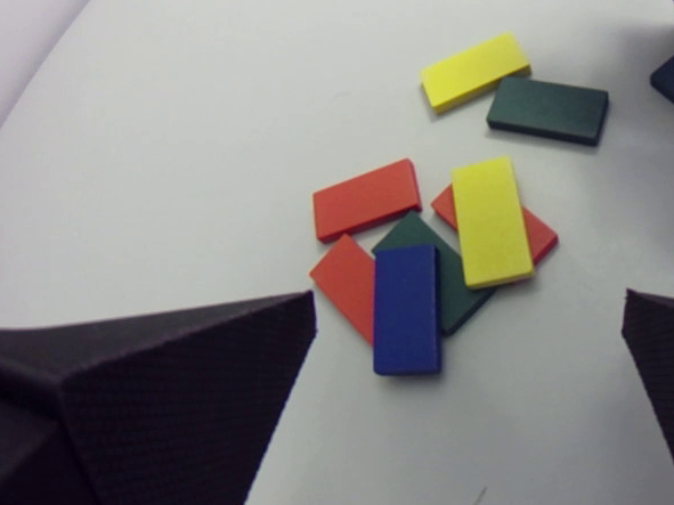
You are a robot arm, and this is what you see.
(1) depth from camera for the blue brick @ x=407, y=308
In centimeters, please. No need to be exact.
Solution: 16
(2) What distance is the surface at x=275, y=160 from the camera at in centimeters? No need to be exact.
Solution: 23
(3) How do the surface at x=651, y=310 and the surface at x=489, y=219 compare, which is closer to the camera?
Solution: surface at x=651, y=310
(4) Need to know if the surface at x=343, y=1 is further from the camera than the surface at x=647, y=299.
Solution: yes
